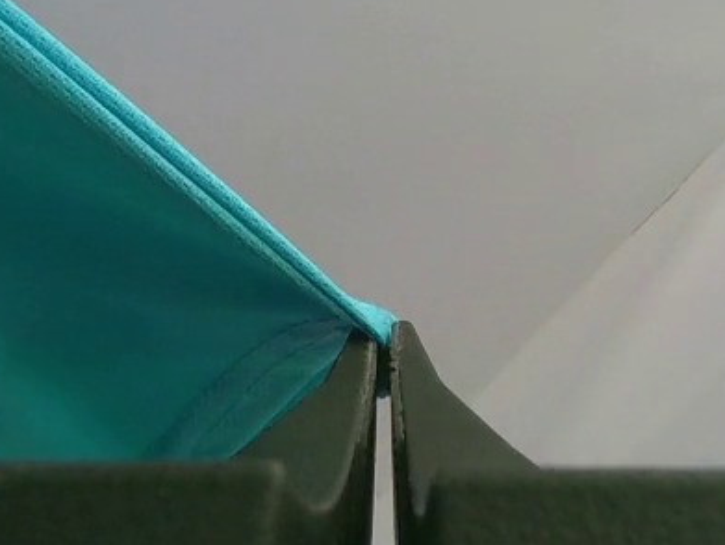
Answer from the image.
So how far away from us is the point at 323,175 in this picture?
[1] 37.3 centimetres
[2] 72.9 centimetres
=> [2]
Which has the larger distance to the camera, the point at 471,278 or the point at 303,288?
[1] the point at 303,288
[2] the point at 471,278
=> [2]
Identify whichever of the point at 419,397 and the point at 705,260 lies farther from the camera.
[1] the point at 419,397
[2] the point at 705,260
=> [2]
